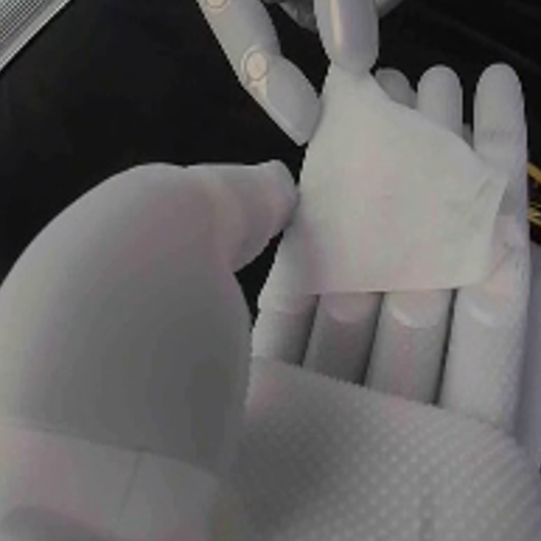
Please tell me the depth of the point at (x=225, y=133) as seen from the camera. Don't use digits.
Ninety-one centimetres.

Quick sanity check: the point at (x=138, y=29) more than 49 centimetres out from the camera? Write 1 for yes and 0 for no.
1

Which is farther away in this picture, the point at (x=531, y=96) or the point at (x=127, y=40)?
The point at (x=127, y=40).

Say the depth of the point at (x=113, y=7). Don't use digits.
One hundred seventeen centimetres.

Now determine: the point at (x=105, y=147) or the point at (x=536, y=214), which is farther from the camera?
The point at (x=105, y=147).

